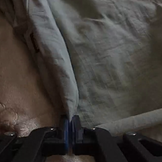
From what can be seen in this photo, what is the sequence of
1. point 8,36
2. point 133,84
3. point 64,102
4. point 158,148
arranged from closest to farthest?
point 158,148 < point 64,102 < point 133,84 < point 8,36

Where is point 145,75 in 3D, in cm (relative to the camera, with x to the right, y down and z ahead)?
(6.1, -0.5, 16.5)

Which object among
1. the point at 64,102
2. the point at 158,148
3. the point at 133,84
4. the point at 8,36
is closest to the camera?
the point at 158,148

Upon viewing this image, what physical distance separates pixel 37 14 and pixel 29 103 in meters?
0.08

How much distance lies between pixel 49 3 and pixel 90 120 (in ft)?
0.43

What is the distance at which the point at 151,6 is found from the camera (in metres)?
0.19

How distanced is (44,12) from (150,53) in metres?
0.11

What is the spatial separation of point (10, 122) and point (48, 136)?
74 millimetres

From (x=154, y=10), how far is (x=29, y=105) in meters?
0.17

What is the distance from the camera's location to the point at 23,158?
0.06 metres

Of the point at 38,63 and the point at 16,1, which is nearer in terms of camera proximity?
the point at 38,63

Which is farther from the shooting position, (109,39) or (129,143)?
(109,39)

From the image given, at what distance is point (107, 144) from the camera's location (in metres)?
0.08

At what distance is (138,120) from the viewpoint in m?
0.14

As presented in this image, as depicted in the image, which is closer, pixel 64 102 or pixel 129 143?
pixel 129 143

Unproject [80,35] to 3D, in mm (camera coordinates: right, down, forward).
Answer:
(0, -43, 170)

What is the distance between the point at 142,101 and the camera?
155mm

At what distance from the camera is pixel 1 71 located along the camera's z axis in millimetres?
174

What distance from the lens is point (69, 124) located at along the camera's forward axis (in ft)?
0.41

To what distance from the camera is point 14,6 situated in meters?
0.20

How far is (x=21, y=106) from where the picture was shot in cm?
15.8

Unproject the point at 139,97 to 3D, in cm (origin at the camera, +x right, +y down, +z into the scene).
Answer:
(5.2, 1.5, 15.7)

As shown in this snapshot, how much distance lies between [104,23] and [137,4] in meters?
0.05
